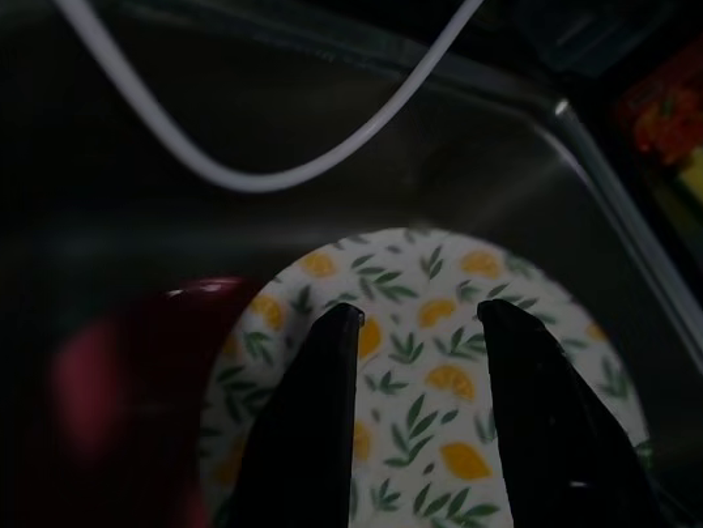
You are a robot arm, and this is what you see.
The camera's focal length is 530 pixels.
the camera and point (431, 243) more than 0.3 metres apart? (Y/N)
N
